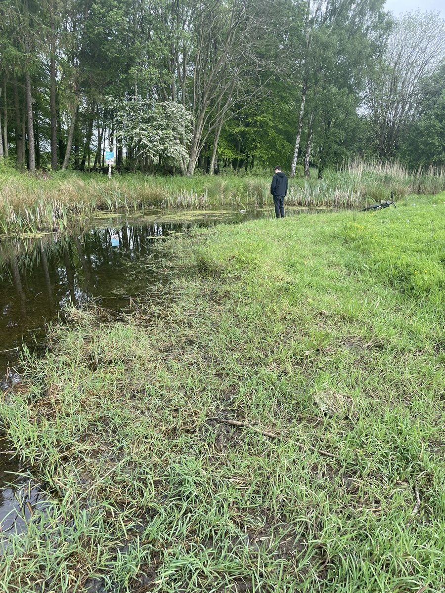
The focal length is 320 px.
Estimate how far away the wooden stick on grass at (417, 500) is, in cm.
159.8
